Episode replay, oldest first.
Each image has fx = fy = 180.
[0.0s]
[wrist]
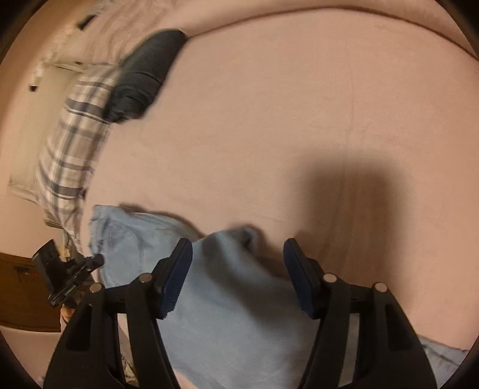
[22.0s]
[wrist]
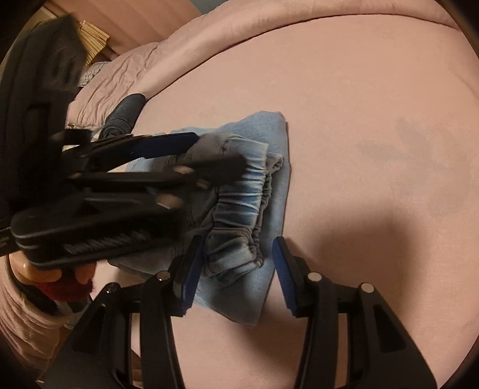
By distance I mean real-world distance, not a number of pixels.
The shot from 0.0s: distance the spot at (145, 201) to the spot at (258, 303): 194 millimeters
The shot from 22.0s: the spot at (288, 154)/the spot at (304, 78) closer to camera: the spot at (288, 154)
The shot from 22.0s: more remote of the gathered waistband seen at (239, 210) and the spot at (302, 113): the spot at (302, 113)
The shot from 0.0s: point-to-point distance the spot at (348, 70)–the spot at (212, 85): 165 millimeters
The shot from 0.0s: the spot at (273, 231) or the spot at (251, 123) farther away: the spot at (251, 123)
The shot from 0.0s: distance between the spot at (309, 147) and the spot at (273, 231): 71 millimeters
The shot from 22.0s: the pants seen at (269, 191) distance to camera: 134 millimeters
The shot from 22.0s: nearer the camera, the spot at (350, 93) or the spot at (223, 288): the spot at (223, 288)
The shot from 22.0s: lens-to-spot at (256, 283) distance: 117 millimeters
